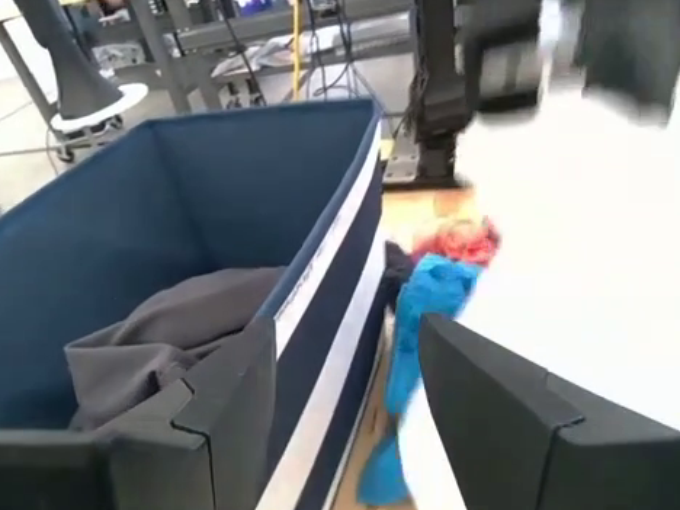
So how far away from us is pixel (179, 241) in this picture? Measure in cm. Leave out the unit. 52
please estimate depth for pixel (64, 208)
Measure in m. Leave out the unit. 0.41
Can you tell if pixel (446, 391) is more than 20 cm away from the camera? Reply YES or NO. NO.
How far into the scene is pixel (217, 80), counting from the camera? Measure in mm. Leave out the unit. 2630
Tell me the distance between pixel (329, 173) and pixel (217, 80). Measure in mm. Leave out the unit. 2475
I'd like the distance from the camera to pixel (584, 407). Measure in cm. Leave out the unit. 7
